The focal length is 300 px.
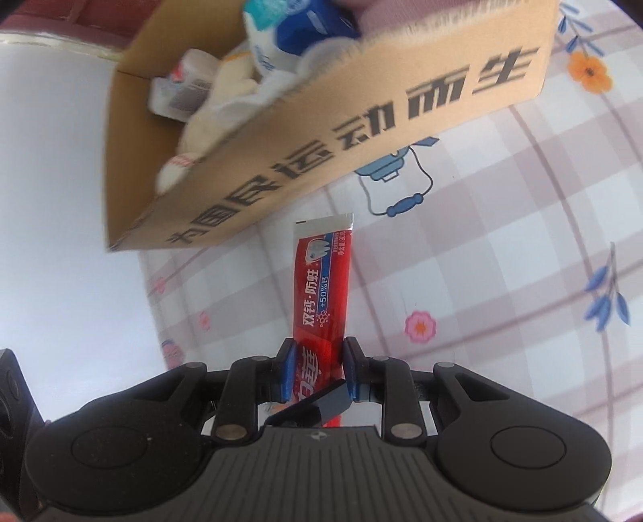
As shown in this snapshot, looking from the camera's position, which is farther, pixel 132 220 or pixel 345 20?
pixel 132 220

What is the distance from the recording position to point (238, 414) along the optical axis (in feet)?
0.210

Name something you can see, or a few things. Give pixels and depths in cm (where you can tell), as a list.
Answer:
- small ball (176, 169)
- box (330, 160): 17.1 cm

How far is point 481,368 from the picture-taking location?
0.159m

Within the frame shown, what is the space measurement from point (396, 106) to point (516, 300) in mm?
125

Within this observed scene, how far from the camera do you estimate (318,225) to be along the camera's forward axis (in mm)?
154

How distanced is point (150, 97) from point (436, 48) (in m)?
0.297

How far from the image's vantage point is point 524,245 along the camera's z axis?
0.143 metres

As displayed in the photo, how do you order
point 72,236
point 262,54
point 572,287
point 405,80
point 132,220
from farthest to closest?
point 72,236
point 132,220
point 262,54
point 572,287
point 405,80

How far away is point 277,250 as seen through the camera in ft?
0.778

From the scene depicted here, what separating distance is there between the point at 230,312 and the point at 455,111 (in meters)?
0.241

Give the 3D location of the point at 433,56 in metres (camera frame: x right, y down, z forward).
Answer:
(0.045, -0.086, 0.088)

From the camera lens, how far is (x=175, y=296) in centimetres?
31.9

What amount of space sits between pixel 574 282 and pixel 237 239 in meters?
0.260

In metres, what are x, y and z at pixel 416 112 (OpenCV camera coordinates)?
(0.051, -0.084, 0.134)

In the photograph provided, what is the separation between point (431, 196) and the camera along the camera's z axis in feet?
0.568

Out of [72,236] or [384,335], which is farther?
[72,236]

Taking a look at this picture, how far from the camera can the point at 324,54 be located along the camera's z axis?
0.511ft
